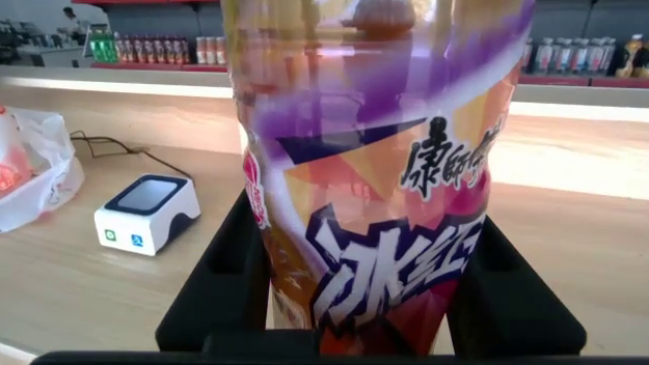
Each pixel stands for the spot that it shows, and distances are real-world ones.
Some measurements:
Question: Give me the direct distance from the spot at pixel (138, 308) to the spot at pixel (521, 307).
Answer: 41 cm.

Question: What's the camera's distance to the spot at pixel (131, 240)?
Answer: 45 cm.

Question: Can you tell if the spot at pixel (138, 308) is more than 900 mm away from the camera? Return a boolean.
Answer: False

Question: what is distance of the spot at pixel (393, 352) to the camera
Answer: 9 cm.

